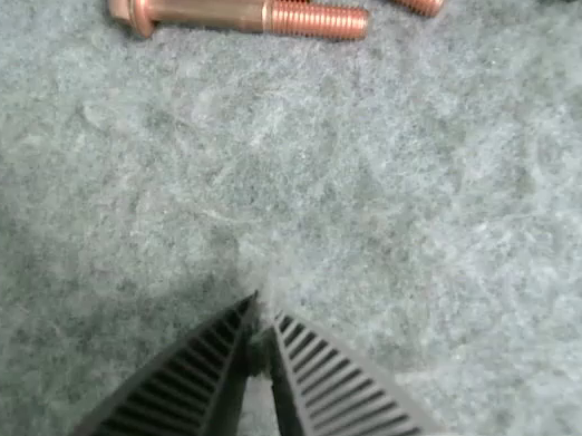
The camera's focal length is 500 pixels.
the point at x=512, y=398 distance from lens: 12cm
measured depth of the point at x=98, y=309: 14cm
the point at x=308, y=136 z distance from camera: 14cm
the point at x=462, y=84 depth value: 13cm
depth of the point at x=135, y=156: 14cm
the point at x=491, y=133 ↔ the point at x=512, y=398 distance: 7cm
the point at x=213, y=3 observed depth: 14cm
